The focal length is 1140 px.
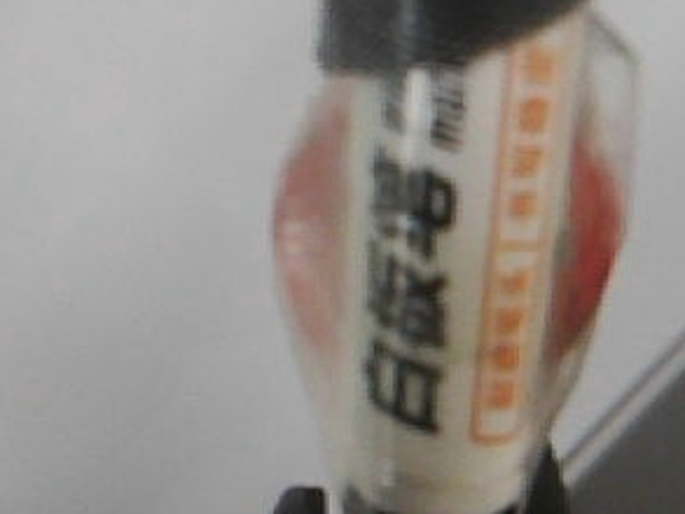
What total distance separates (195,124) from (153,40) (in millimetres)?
21

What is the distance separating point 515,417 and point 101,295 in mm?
175

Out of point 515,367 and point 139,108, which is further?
point 139,108

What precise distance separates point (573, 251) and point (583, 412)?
0.30m

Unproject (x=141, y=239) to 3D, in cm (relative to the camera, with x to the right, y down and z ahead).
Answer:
(-4.3, -0.4, 24.9)

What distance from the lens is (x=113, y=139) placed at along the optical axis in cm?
23.5

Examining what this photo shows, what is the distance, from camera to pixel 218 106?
24.3cm

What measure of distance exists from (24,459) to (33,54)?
0.09 metres

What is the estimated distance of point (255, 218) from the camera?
0.26m

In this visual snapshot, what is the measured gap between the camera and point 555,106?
78 millimetres

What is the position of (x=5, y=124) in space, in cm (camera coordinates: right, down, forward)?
(-6.3, -2.5, 22.3)

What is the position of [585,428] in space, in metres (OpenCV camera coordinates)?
(0.084, 0.059, 0.389)

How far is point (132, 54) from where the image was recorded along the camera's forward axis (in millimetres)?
228

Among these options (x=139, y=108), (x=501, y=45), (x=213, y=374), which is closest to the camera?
(x=501, y=45)

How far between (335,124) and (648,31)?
237mm

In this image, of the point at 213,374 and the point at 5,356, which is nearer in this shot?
the point at 5,356

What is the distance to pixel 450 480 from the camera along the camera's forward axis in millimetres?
91

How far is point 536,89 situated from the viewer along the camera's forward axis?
76 millimetres

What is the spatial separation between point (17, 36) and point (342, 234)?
5.77 inches

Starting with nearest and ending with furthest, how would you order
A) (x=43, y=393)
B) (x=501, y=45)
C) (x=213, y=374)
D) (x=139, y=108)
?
1. (x=501, y=45)
2. (x=139, y=108)
3. (x=43, y=393)
4. (x=213, y=374)

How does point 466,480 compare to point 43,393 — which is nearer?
point 466,480

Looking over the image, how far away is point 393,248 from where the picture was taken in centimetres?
8.3

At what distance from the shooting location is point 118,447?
0.898 ft
